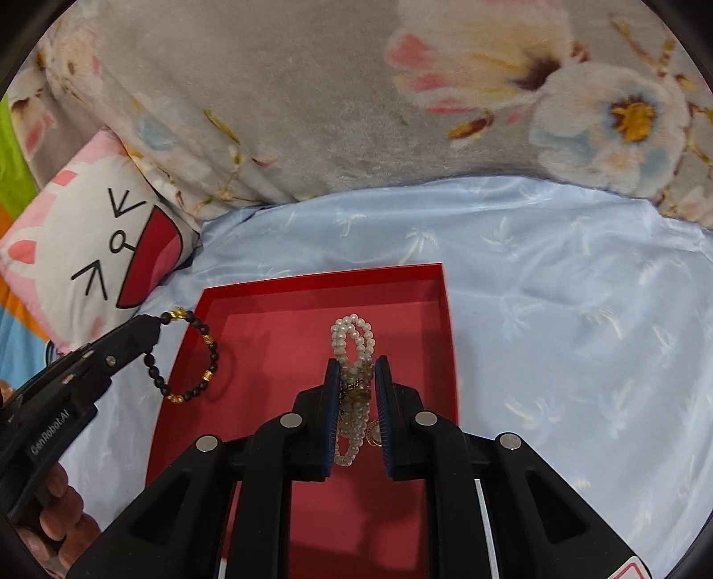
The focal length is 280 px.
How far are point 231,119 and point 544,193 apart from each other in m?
0.38

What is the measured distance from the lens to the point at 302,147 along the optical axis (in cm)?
29.5

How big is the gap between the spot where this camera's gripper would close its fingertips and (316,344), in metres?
0.13

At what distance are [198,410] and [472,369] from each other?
262 mm

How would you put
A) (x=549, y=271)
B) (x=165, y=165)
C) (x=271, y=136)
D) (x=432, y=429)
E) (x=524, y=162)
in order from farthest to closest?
(x=165, y=165), (x=271, y=136), (x=524, y=162), (x=549, y=271), (x=432, y=429)

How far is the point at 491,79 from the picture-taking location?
0.555 ft

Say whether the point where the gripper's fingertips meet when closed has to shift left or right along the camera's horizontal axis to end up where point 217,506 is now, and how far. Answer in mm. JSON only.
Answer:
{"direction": "left", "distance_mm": 39}

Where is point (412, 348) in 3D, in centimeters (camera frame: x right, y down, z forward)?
(4.5, 4.1, 22.4)

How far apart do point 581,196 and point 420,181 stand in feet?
0.68

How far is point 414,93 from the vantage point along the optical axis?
20.8 cm

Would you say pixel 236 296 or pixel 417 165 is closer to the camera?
pixel 236 296

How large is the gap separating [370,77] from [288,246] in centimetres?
21.4

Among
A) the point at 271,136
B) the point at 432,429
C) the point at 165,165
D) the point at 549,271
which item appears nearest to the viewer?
the point at 432,429

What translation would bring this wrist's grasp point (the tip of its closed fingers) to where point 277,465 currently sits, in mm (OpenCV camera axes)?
(-22, 6, -70)

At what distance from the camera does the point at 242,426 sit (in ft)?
0.70

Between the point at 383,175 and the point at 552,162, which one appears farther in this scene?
the point at 383,175

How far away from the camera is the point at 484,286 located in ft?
0.78

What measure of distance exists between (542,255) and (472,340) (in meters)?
0.11

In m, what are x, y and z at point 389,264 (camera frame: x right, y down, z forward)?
(0.030, -0.033, 0.264)

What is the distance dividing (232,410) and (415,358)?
17.4 cm

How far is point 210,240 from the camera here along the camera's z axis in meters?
0.44

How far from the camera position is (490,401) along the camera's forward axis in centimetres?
18.4

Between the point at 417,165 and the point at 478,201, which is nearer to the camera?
the point at 478,201

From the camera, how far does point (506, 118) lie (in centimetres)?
20.3

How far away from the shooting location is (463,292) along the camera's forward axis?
24.4cm

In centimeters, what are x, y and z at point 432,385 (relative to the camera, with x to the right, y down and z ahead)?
(5.8, 6.6, 20.1)

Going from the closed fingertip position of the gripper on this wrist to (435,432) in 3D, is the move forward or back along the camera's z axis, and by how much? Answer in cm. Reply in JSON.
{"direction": "back", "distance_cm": 5.7}
